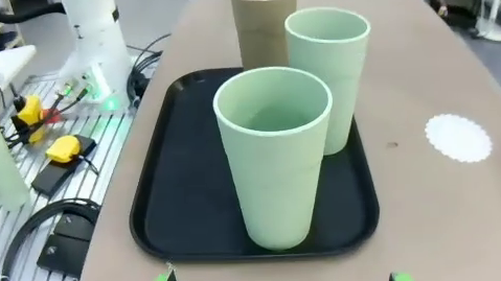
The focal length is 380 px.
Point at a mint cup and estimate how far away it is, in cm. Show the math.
Location: (271, 110)
Opposite edges: (224, 149), (320, 165)
Apparent span = √((320 - 224)² + (165 - 149)²) = 97 px
Physical span ≈ 7.5 cm
Distance = focal length · physical span / apparent span = 380 · 7.5 / 97 = 29.4 cm
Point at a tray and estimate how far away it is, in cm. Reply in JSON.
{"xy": [185, 217], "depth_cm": 39.6}
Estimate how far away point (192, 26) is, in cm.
72.9
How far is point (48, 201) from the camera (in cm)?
61.2
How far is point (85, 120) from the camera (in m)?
0.761
